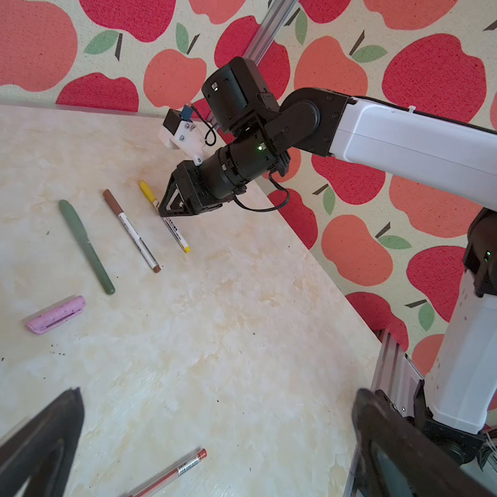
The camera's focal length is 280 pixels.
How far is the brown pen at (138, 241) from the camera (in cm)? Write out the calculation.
Actual span ~ 14.2 cm
Edges: (104, 190), (158, 271)
Span in pixels = sqrt((158 - 104)**2 + (271 - 190)**2) = 97 px
Distance from the camera = focal length * actual span / span in pixels = 280 * 14.2 / 97 = 41.0 cm
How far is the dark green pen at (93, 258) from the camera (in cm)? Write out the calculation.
Actual span ~ 13.8 cm
Edges: (62, 199), (112, 293)
Span in pixels = sqrt((112 - 62)**2 + (293 - 199)**2) = 106 px
Distance from the camera = focal length * actual span / span in pixels = 280 * 13.8 / 106 = 36.5 cm
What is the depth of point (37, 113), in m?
0.45
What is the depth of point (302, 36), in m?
0.68
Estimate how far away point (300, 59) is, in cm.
69.1
